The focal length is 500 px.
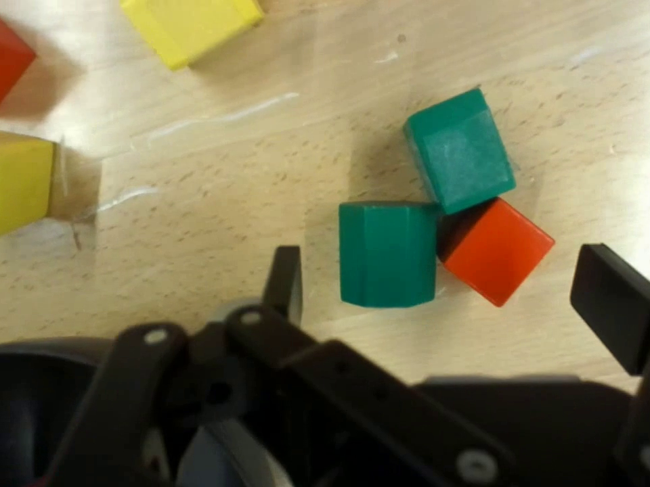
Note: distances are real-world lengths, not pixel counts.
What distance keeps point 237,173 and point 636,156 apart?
18.1 centimetres

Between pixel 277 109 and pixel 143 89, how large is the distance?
0.211 feet

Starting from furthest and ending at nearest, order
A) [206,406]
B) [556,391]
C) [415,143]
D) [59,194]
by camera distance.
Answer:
[59,194], [415,143], [206,406], [556,391]

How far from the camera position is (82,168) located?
24.8 centimetres

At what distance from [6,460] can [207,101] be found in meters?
0.197

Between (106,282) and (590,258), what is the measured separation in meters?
0.216

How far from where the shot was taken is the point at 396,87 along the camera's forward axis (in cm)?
22.2

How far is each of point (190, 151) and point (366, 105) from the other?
0.280 ft

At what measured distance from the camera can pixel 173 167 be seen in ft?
0.791

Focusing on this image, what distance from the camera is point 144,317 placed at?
25.3cm

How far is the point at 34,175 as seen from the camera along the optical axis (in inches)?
9.32

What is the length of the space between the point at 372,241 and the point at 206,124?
9.8 centimetres

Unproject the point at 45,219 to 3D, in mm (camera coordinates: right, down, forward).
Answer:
(-138, -12, 256)

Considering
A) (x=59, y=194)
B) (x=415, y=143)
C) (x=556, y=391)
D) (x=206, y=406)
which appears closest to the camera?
(x=556, y=391)

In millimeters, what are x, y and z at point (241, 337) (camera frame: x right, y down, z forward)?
(-18, 20, 108)

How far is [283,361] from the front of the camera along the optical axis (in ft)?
0.307

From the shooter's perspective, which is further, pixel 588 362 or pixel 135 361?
pixel 588 362

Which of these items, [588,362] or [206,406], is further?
[588,362]

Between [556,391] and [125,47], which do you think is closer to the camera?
[556,391]

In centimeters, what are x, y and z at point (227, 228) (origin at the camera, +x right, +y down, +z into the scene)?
(-4.6, -0.7, 24.2)

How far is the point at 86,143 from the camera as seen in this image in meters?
0.246

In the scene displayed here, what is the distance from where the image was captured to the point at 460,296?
0.760 ft

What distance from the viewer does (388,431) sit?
0.073m
